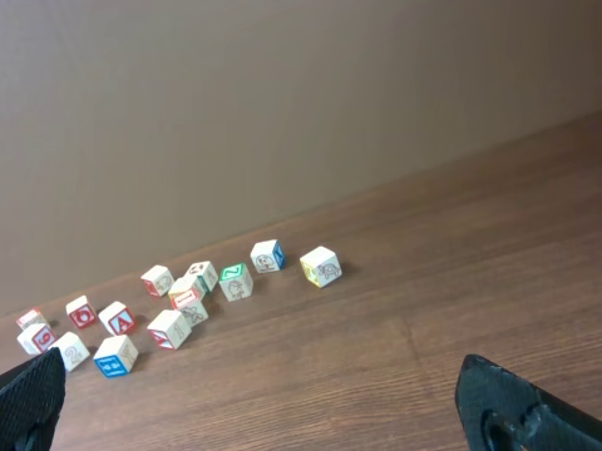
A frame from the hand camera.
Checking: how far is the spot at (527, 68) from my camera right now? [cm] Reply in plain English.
Roughly 58.9 centimeters.
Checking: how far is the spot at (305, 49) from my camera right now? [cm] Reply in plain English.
Roughly 54.4 centimeters.
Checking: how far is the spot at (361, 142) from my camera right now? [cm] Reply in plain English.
Roughly 60.8 centimeters.
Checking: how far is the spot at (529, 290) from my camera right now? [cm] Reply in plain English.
Roughly 36.1 centimeters.
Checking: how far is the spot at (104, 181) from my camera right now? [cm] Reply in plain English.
Roughly 58.9 centimeters.
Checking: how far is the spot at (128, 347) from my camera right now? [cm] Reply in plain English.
Roughly 43.1 centimeters.
